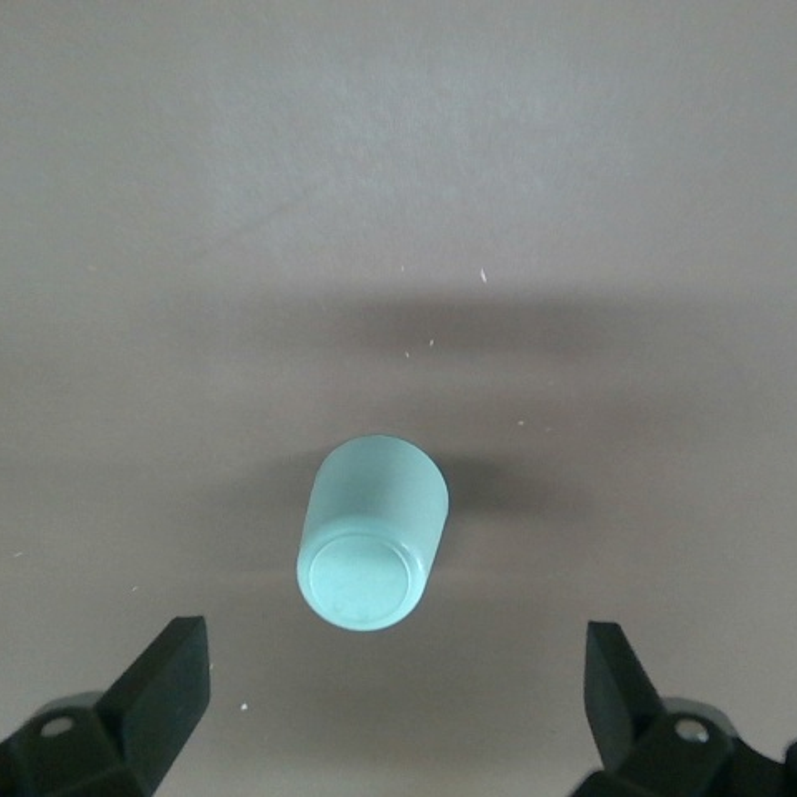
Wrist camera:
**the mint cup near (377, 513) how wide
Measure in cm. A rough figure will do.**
6cm

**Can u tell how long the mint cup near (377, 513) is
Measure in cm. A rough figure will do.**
10cm

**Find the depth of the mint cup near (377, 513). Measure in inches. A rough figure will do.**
11in

